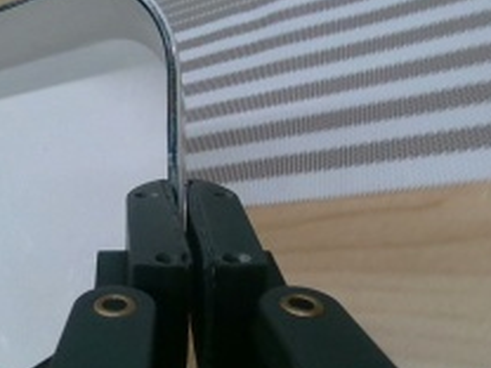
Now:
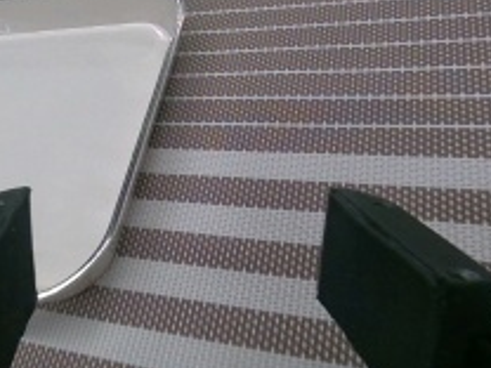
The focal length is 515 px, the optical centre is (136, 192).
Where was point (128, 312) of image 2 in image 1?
[441, 32]
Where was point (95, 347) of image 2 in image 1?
[425, 54]
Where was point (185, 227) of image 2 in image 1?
out of view
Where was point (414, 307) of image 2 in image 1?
on the gripper
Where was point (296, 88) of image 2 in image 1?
out of view
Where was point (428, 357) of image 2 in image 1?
on the gripper
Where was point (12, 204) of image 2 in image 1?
on the gripper
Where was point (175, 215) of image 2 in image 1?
out of view
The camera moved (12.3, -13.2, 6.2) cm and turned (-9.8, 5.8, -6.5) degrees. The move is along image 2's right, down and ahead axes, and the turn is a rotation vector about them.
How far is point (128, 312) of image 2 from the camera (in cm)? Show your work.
Match in image 1: (441, 32)
Lens distortion: small
Corrected for the turn = (441, 32) rotated by (9.8, -5.8, 6.5) degrees = (412, -24)
Parallax in y = -24 - 312 = -336 px
Pixels from centre = -24 - 192 = -216 px
Depth = (focal length * move down - pixels from centre * move ahead) / parallax = (515 * (-13.2) - (-216) * 6.2) / (-336) = (-6798 - (-1339.2)) / (-336) = -5458.8 / (-336) = 16.2 cm
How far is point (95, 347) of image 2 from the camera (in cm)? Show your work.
Match in image 1: (425, 54)
Lens distortion: small
Corrected for the turn = (425, 54) rotated by (9.8, -5.8, 6.5) degrees = (392, -4)
Parallax in y = -4 - 347 = -351 px
Pixels from centre = -4 - 192 = -196 px
Depth = (focal length * move down - pixels from centre * move ahead) / parallax = (515 * (-13.2) - (-196) * 6.2) / (-351) = (-6798 - (-1215.2)) / (-351) = -5582.8 / (-351) = 15.9 cm
